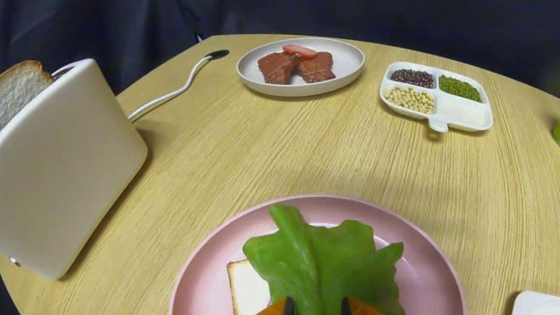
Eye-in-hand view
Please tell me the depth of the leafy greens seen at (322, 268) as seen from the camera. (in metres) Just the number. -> 0.141
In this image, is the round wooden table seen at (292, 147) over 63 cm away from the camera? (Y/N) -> N
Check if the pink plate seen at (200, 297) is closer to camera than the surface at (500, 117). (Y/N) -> Y
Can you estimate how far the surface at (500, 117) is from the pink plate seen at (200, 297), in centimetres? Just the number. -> 45.1
